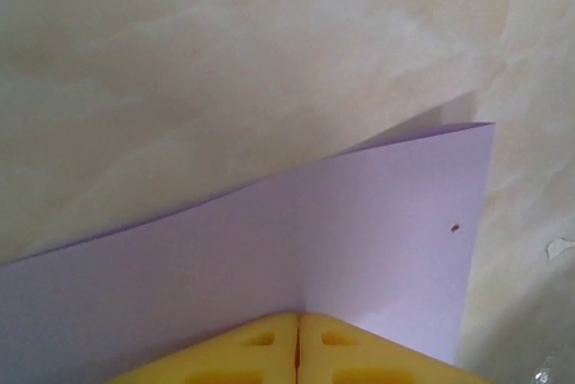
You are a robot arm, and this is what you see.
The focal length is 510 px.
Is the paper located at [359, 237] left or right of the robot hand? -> Right.
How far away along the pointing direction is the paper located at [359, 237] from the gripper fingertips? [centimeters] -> Around 0.8 centimeters.
